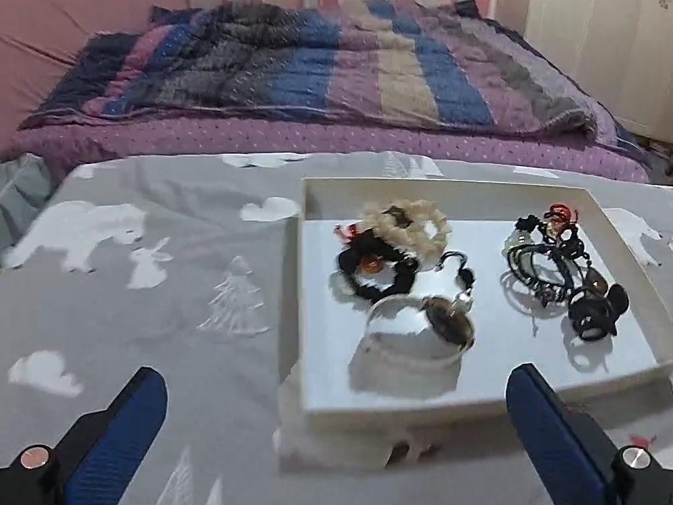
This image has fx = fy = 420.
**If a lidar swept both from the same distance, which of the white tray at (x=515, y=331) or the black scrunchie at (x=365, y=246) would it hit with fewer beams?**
the black scrunchie

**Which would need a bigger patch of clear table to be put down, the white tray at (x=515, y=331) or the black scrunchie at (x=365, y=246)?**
the white tray

